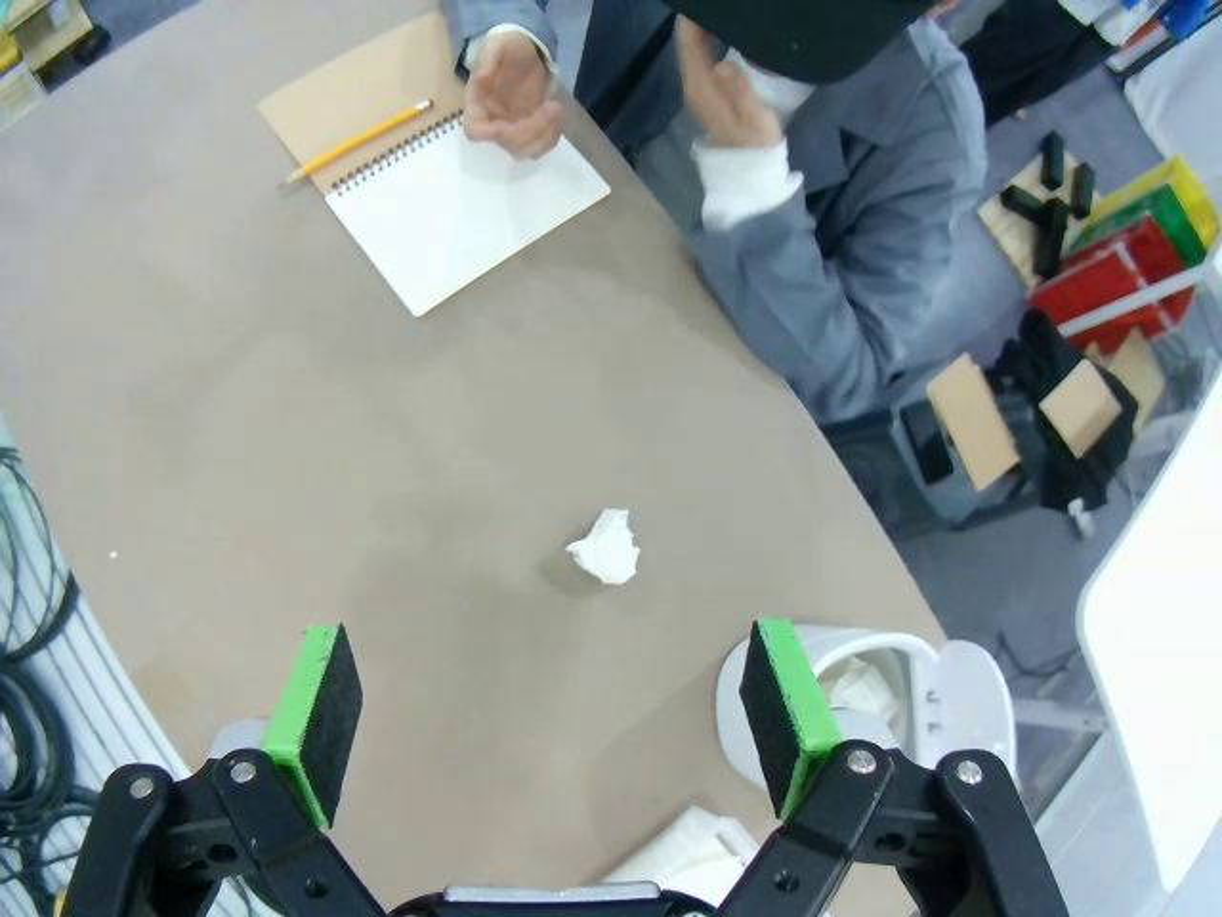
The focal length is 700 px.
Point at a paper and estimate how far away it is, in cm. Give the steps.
Position in the image: (608, 553)
Endpoints: (592, 528), (634, 569)
Apparent size = sqrt((634 - 592)^2 + (569 - 528)^2) = 59 px
True size ≈ 4.4 cm
Depth = focal length * true size / apparent size = 700 * 4.4 / 59 = 52.2 cm
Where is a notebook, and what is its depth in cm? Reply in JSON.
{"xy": [434, 205], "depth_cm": 54.6}
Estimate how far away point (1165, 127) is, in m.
2.25
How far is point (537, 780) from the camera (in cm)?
49.9
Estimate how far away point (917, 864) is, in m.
0.09
